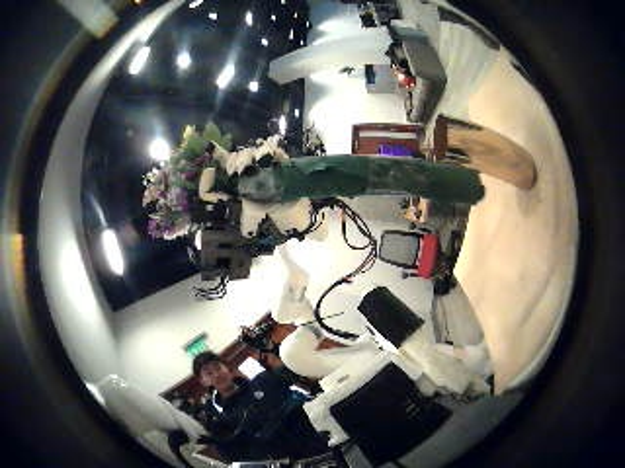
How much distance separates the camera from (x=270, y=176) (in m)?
0.139

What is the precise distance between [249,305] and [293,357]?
1723 millimetres

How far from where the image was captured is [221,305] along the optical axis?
1683mm

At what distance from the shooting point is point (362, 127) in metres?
3.392

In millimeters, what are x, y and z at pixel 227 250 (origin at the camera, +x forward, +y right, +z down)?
(161, -95, 24)

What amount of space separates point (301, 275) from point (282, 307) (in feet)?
0.383

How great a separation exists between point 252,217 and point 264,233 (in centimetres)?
3.4

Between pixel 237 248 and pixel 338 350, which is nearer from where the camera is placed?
pixel 237 248

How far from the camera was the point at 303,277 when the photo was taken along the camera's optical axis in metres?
0.432

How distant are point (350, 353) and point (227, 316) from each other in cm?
176.1

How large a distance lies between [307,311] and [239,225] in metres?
0.397

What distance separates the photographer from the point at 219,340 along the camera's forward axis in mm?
1182

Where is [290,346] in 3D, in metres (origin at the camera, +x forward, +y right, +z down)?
(0.371, -0.053, 0.349)

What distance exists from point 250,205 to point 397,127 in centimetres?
462.3

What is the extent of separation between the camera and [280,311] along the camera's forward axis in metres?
0.419

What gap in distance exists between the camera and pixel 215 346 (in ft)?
3.609

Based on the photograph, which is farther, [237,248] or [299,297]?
[299,297]

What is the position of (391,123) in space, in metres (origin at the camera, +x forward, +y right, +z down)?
(3.014, 2.212, -2.819)

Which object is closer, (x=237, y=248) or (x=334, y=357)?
(x=237, y=248)

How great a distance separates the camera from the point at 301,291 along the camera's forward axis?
0.427 meters

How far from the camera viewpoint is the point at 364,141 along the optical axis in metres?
3.549
